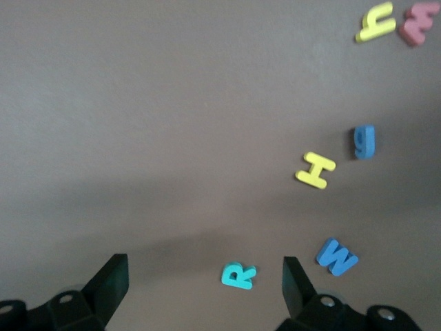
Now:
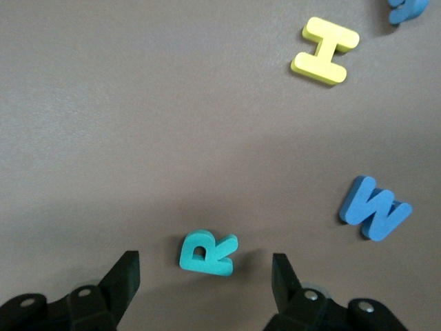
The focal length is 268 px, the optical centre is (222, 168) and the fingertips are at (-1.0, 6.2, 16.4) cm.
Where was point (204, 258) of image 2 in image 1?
[236, 278]
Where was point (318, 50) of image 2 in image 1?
[311, 170]
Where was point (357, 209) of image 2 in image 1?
[326, 257]
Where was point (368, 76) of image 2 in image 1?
[340, 184]
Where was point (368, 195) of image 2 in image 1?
[334, 250]
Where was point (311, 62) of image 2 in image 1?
[306, 177]
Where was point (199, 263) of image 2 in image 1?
[233, 281]
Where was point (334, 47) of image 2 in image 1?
[321, 169]
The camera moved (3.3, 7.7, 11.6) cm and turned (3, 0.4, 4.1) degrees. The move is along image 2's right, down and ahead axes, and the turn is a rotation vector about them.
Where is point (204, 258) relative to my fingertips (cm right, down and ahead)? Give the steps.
Same point in image 1: (236, 278)
Lens distortion: small
Corrected for the turn = (236, 278) rotated by (-3, -0.4, -4.1) degrees = (243, 293)
Shift in x = 243 - 204 = 39 px
Pixels from centre = 243 - 222 = 21 px
Depth = (focal length * move right - pixels from centre * move ahead) / shift = (268 * 3.3 - 21 * 11.6) / 39 = (884.4 - 243.6) / 39 = 640.8 / 39 = 16.4 cm
Right of the camera = (x - centre x) * depth / focal length = (204 - 222) * 16.4 / 268 = -1.1 cm
Down from the camera = (y - centre y) * depth / focal length = (258 - 168) * 16.4 / 268 = 5.5 cm
From the fingertips = (right, down, depth) - fingertips = (-1.1, 5.5, 16.4) - (-1.0, 6.2, 16.4) = (-0.1, -0.7, 0.0) cm
Is that point where the fingertips would close? yes
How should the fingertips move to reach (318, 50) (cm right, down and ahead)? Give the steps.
Same point in image 1: (311, 170)
Lens distortion: small
Corrected for the turn = (311, 170) rotated by (-3, -0.4, -4.1) degrees = (309, 178)
Shift in y = 178 - 50 = 128 px
Pixels from centre = 178 - 168 = 10 px
Depth = (focal length * move down - pixels from centre * move ahead) / shift = (268 * 7.7 - 10 * 11.6) / 128 = (2063.6 - 116) / 128 = 1947.6 / 128 = 15.2 cm
Right of the camera = (x - centre x) * depth / focal length = (318 - 222) * 15.2 / 268 = 5.4 cm
Down from the camera = (y - centre y) * depth / focal length = (50 - 168) * 15.2 / 268 = -6.7 cm
From the fingertips = (right, down, depth) - fingertips = (5.4, -6.7, 15.2) - (-1.0, 6.2, 16.4) = (6.4, -12.9, -1.2) cm
Is that point where the fingertips would close? no
